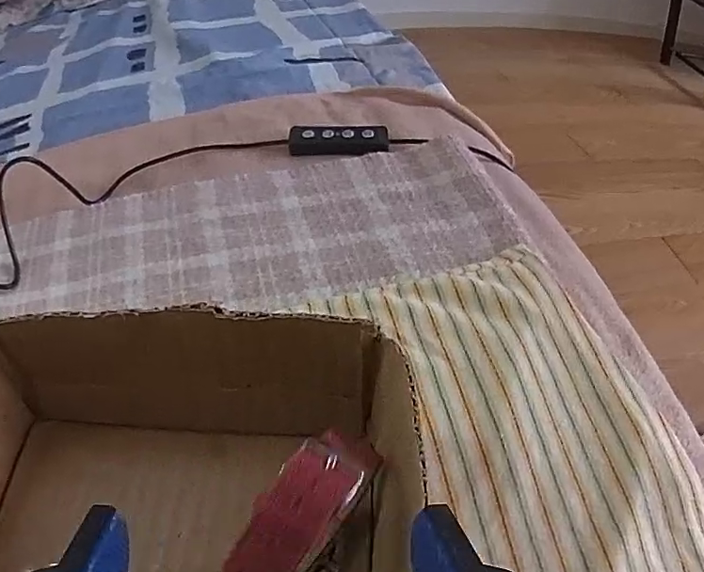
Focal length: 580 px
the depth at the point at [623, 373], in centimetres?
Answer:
About 24.6 cm from the camera.
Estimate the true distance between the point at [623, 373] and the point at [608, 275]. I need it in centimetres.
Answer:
It's about 61.0 cm.
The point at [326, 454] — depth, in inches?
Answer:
I'd say 6.2 in.
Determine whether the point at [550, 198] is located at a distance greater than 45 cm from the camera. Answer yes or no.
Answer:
Yes
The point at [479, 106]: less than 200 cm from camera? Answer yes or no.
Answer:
Yes
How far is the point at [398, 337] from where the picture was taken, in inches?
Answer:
Maybe 10.5 in.
